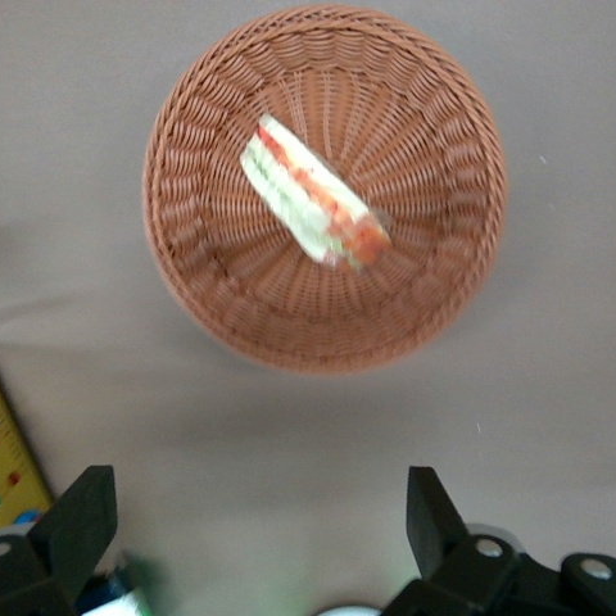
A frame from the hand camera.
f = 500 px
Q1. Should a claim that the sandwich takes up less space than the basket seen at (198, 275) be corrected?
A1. No.

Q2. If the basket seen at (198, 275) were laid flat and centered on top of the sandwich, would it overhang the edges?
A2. Yes.

